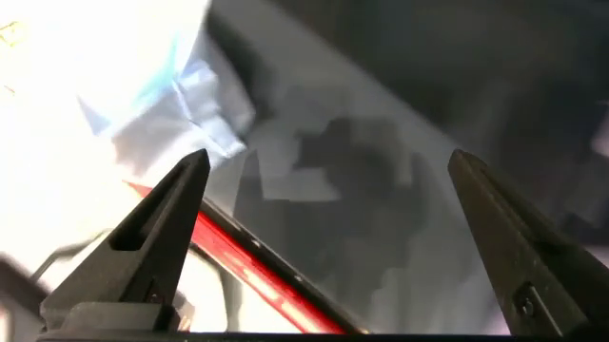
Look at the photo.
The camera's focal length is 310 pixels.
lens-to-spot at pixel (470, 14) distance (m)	0.233
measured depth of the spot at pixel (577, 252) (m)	0.074
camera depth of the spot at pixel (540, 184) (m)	0.209
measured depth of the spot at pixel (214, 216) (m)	0.192
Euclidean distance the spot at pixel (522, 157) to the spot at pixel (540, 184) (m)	0.022
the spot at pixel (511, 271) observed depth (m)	0.083
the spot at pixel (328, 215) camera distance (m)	0.196
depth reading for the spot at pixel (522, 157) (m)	0.212
